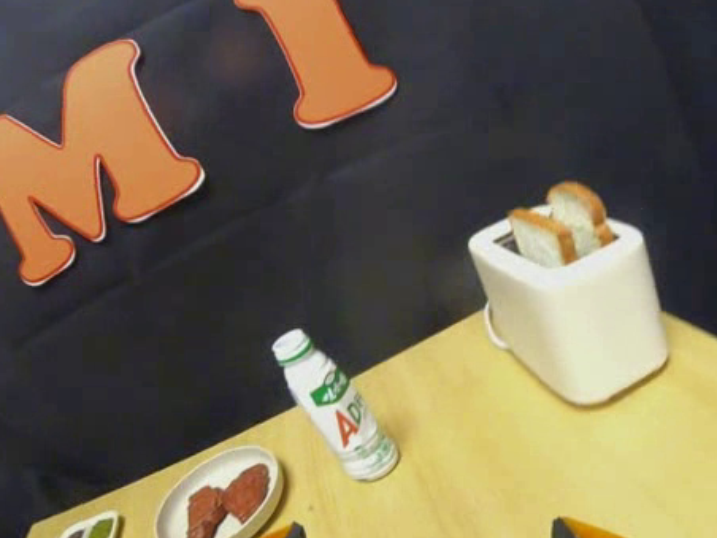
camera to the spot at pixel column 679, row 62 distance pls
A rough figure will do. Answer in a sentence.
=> The distance between the camera and the spot at pixel column 679, row 62 comes out to 71 centimetres.
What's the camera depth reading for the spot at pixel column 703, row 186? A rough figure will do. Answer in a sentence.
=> The spot at pixel column 703, row 186 has a depth from the camera of 79 centimetres.
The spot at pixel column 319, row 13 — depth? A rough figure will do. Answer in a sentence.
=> Seen from the camera, the spot at pixel column 319, row 13 lies at a depth of 70 centimetres.
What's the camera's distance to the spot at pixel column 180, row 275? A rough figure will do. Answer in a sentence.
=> Measured from the camera, the spot at pixel column 180, row 275 is 78 centimetres away.
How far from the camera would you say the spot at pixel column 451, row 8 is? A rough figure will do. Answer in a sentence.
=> The distance from the camera to the spot at pixel column 451, row 8 is 72 centimetres.
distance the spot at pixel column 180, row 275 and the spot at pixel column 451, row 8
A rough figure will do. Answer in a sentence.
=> In the real scene, the spot at pixel column 180, row 275 and the spot at pixel column 451, row 8 are separated by 65 centimetres, point to point.
